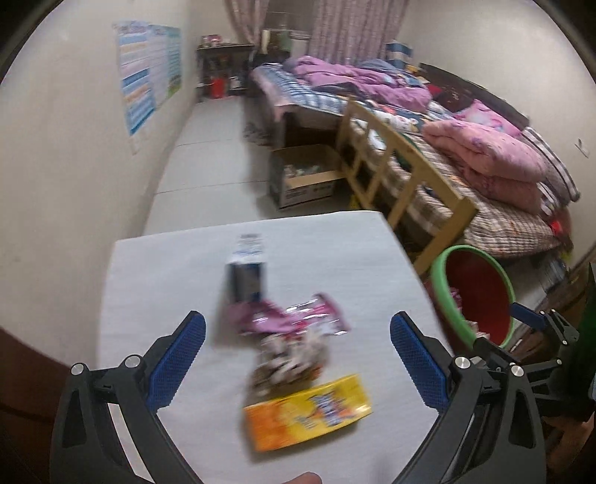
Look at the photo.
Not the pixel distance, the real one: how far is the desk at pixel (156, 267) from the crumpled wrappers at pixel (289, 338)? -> 24.7 cm.
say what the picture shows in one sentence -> A gripper is held over a white table with a yellow-orange packet, a purple wrapper and a few other small items, in a bedroom with a messy bed behind it.
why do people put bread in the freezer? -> Freezing bread keeps it from going moldy, so it lasts longer.
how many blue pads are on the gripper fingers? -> Two blue pads
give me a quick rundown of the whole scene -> A white-topped table with a handful of small items fills the foreground, with dark gripper fingers reaching in from the bottom. Behind it are a bed piled with pink and checked bedding, a cardboard box on the tiled floor and patterned curtains at the back. A green-rimmed bin stands to the right of the table.
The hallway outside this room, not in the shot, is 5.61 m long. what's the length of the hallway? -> The hallway is 5.61 m long.
